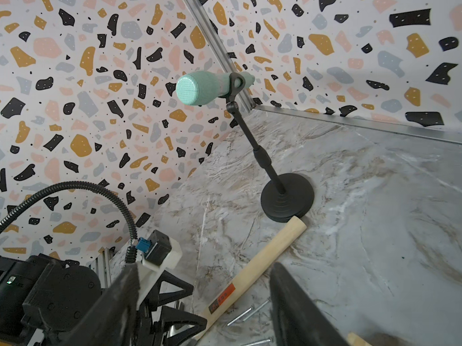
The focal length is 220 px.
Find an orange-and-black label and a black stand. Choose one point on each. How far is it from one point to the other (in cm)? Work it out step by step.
Orange-and-black label: at (229, 288), depth ≈ 41.8 cm
Black stand: at (287, 195), depth ≈ 48.4 cm
Gap in the image plane ≈ 19.8 cm
Depth gap = 48.4 - 41.8 = 6.6 cm
Total distance = sqrt(gap in the image plane^2 + depth gap^2) = sqrt(19.8^2 + 6.6^2) = 20.9 cm
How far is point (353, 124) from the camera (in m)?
0.542
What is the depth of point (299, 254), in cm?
41.1
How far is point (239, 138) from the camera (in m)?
0.776
